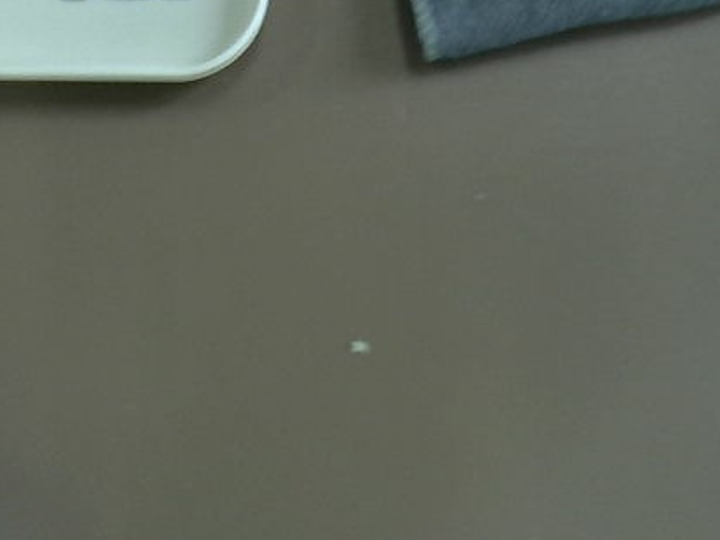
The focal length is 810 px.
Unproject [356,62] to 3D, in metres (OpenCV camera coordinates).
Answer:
(-0.001, -0.080, 0.318)

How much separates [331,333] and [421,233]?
51mm

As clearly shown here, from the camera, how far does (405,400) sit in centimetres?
30.0

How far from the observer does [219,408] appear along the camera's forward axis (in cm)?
30.6

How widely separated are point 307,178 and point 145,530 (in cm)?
14.7

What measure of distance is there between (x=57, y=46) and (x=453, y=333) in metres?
0.195

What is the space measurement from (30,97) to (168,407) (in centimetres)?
13.8

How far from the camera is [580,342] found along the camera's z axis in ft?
0.976

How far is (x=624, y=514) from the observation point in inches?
11.36

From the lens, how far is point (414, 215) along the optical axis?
1.013 feet

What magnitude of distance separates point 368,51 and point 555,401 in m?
0.150

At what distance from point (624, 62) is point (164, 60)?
17.6 cm

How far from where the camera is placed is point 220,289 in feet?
1.023

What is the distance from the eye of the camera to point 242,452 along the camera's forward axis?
303mm

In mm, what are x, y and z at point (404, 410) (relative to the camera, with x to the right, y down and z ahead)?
(16, 52, 300)

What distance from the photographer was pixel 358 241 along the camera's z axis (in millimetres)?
309

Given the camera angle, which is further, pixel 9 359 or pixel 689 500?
pixel 9 359

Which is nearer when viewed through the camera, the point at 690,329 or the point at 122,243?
the point at 690,329

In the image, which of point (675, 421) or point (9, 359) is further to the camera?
point (9, 359)

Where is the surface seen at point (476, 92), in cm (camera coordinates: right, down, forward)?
(4.4, -6.7, 31.2)

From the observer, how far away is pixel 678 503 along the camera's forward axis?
0.288 meters
